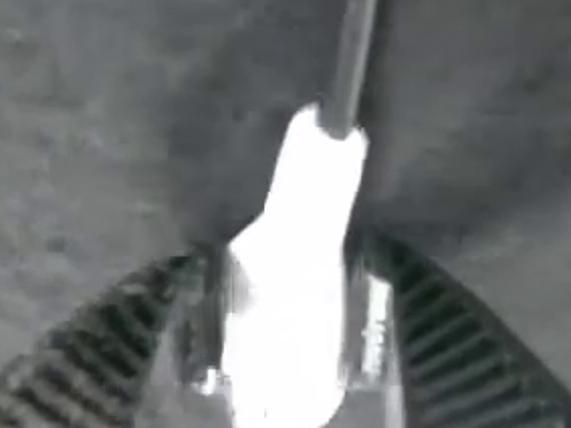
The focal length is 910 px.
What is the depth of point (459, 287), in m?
0.112
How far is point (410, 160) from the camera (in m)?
0.115
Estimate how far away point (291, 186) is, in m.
0.111
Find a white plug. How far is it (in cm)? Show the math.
Location: (285, 311)
Edge pixels: (227, 283), (344, 294)
Size in the image = sqrt((344 - 227)**2 + (294 - 283)**2) = 118 px
Physical size ~ 1.5 cm
Distance from the camera = focal length * physical size / size in the image = 910 * 1.5 / 118 = 11.6 cm
